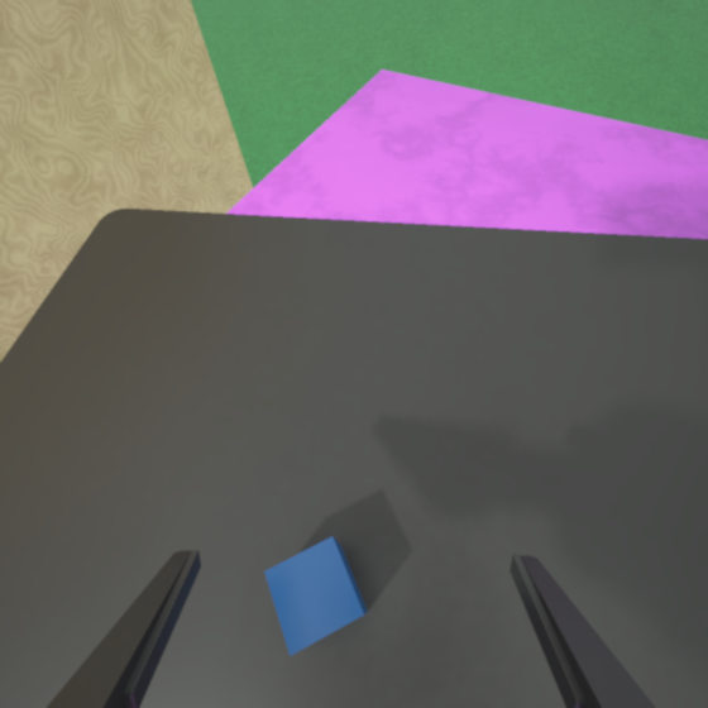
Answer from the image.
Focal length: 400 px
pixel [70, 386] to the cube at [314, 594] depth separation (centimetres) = 9.6
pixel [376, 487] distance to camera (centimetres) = 20.9
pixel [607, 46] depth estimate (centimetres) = 211.8
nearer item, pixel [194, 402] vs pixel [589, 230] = pixel [194, 402]
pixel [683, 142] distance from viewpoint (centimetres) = 33.5
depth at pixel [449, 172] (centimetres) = 33.7
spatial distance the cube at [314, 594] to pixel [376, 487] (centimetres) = 6.2
